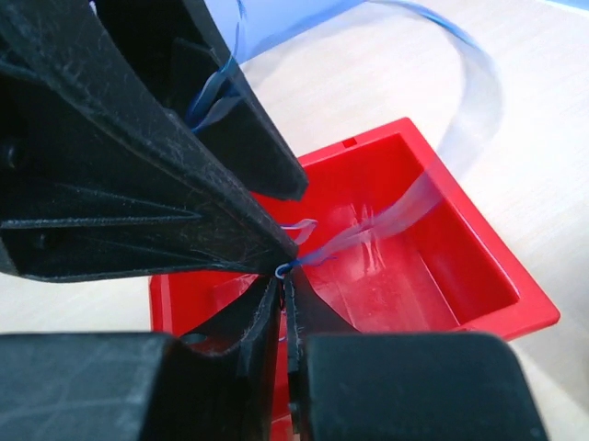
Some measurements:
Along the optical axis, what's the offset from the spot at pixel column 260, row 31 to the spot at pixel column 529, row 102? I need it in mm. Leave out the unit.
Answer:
-170
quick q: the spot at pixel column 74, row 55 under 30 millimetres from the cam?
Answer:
no
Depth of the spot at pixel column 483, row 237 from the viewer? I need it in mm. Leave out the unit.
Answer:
145
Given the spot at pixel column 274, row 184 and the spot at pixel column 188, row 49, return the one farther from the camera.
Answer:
spot at pixel column 274, row 184
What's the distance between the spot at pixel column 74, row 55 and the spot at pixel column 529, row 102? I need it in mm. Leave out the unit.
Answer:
322
